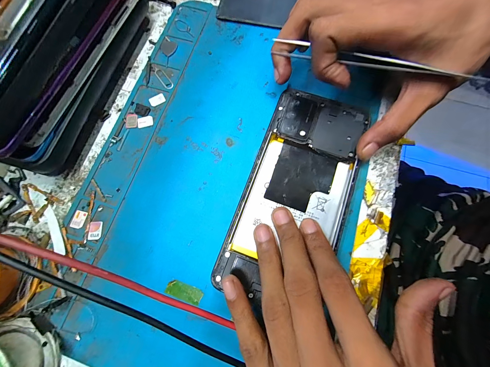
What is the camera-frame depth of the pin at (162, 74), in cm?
18.5
